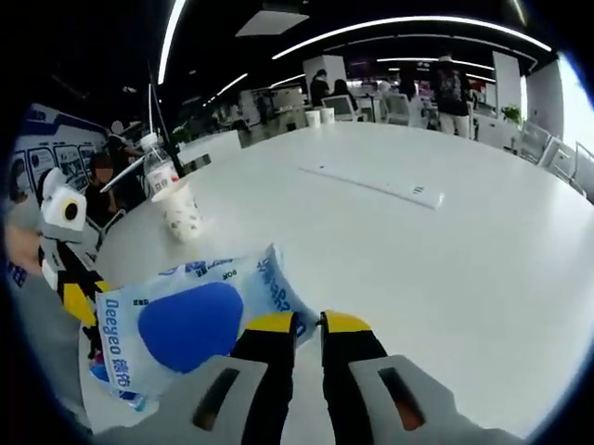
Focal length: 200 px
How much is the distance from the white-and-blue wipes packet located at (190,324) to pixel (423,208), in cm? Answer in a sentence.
Going straight from the white-and-blue wipes packet located at (190,324) to pixel (423,208) covers 29.2 centimetres.
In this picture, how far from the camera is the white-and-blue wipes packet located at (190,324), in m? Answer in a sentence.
The range from the camera to the white-and-blue wipes packet located at (190,324) is 0.126 metres.
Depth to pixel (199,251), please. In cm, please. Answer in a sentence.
The camera sees pixel (199,251) at a depth of 23.7 centimetres.
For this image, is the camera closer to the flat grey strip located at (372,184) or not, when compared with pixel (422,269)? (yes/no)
No.
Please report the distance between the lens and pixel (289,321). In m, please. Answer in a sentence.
The distance from the camera to pixel (289,321) is 0.089 metres.
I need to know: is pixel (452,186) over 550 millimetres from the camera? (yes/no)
No.
